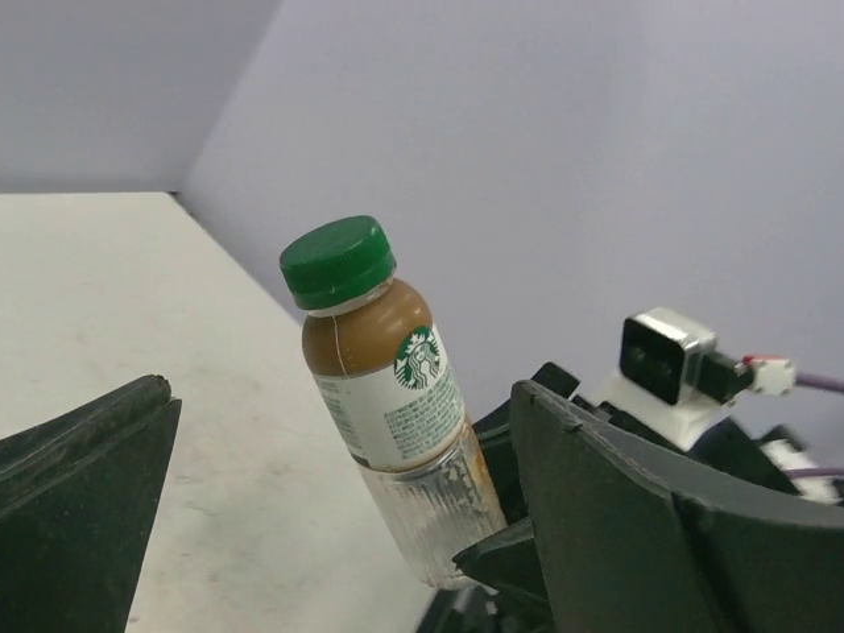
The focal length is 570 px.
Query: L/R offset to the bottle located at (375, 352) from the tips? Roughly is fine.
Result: 11 mm right
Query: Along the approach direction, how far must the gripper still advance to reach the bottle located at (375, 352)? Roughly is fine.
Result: approximately 39 mm
